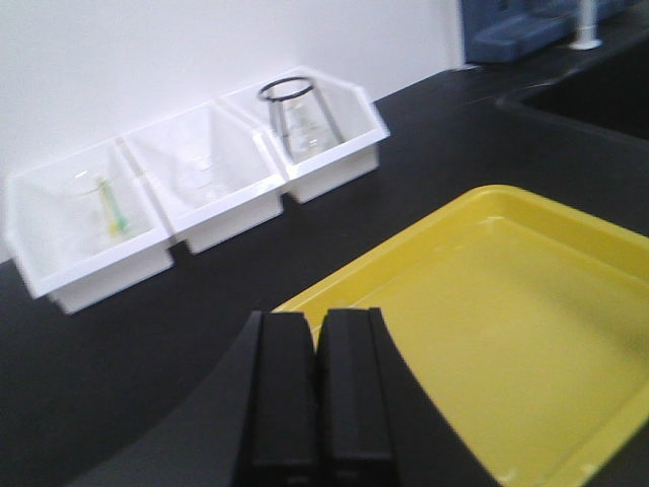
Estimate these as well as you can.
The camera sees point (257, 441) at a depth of 7.9 cm.
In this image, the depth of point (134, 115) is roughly 73.4 cm.
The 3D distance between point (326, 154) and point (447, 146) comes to 19.6 cm.
